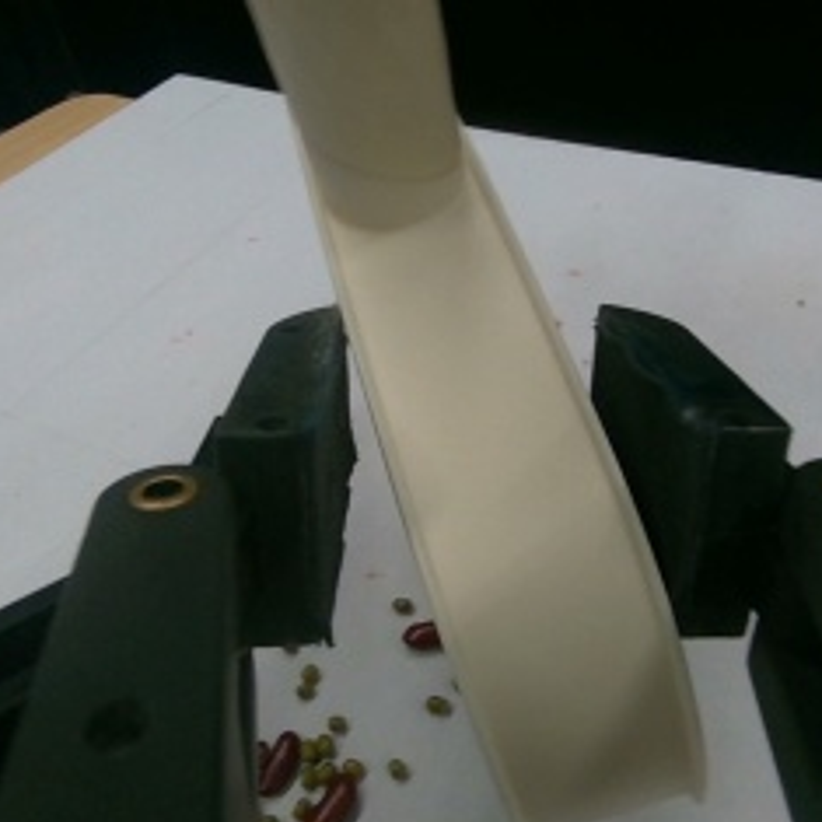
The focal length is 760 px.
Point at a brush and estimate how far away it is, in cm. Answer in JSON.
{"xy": [512, 543], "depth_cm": 8.7}
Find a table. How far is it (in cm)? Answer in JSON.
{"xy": [5, 386], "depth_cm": 29.6}
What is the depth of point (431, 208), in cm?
11.3
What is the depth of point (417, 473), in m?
0.09
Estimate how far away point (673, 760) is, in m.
0.08
